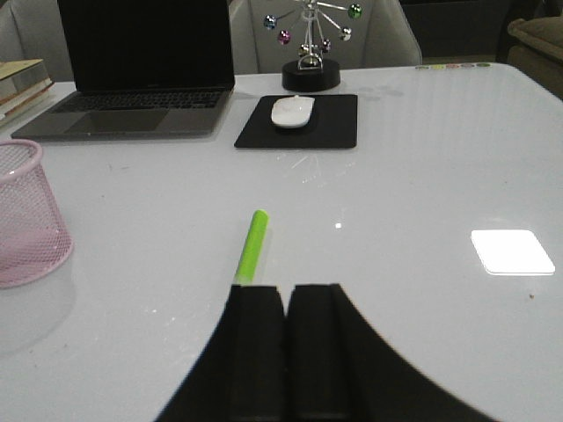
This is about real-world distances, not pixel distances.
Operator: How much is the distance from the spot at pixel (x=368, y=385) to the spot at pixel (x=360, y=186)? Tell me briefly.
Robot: The distance is about 0.411 m.
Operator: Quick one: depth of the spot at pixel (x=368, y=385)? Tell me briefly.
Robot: Around 0.076 m.
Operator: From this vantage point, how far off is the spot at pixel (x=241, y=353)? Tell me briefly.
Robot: The camera is 0.089 m from the spot at pixel (x=241, y=353).
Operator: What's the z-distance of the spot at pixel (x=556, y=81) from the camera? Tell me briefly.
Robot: 1.261 m or so.
